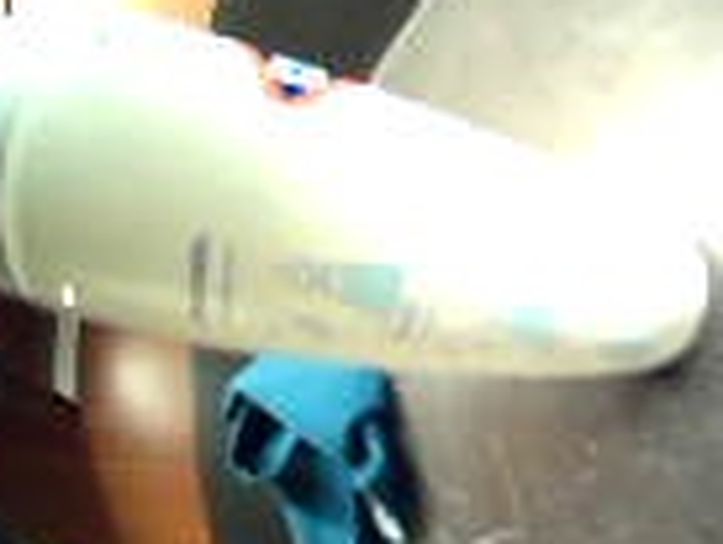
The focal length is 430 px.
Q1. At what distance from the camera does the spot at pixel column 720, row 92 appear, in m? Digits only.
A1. 0.092

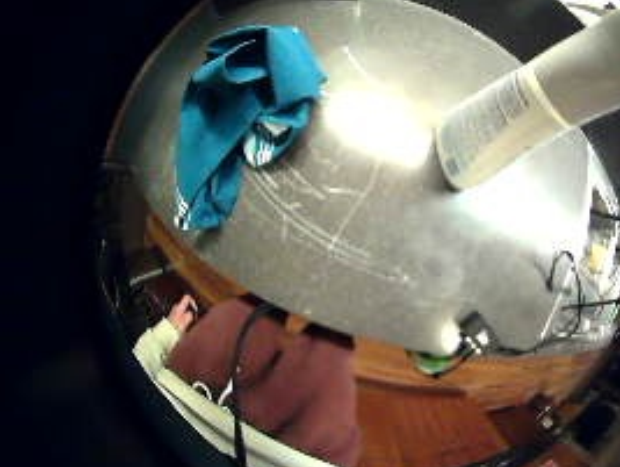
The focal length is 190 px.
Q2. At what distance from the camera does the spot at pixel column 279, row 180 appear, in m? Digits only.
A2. 0.252

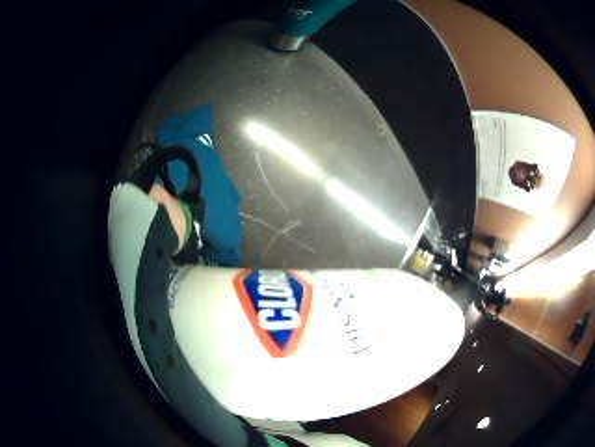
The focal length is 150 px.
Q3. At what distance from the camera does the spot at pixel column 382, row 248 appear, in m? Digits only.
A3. 0.421

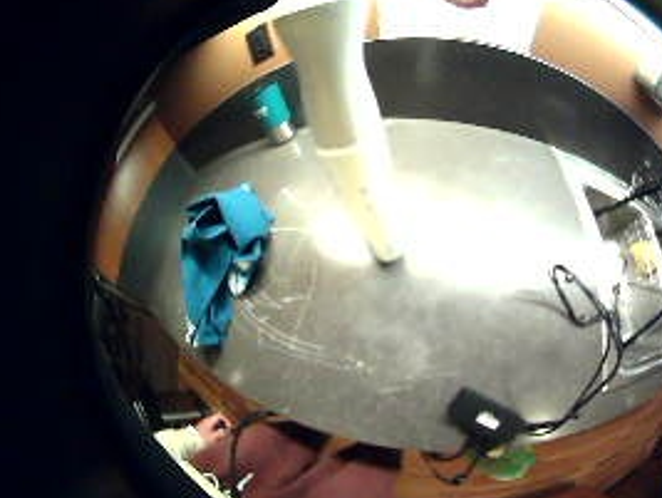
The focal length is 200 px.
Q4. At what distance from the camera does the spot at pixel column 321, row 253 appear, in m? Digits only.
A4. 0.311

